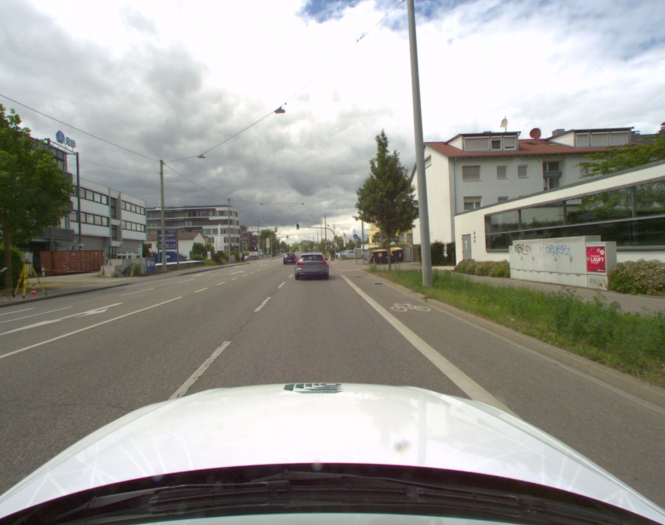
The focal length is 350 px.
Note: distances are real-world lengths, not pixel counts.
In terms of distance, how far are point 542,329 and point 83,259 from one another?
42.5 m

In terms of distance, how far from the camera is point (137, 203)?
2613 inches

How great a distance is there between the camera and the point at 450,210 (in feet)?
104

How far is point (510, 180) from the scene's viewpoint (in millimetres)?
31852

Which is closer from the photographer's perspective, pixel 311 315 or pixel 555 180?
pixel 311 315

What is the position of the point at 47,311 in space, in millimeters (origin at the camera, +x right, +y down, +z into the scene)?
(-8026, 1375, 9394)

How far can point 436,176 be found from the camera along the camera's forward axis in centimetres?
3465

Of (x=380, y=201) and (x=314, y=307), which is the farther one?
(x=380, y=201)

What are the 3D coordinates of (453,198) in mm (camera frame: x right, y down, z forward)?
(10503, -5627, 31528)

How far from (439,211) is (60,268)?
37379 millimetres

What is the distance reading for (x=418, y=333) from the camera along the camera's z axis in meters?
6.45

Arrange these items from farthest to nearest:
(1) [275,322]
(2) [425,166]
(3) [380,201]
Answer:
(3) [380,201] → (2) [425,166] → (1) [275,322]

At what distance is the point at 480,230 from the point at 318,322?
17.6 m

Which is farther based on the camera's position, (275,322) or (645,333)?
(275,322)

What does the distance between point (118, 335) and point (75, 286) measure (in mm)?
15322

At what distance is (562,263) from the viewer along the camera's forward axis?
12.8 meters

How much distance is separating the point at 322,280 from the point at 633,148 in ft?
56.2

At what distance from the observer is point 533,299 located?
29.2 feet

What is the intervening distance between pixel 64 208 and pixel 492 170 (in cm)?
3222

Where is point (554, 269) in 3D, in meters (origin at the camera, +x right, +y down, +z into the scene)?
(7.89, 0.21, 13.21)

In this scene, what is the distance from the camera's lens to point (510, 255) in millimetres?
15928

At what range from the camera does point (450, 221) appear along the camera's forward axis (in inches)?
1250

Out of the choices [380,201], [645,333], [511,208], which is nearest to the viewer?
[645,333]
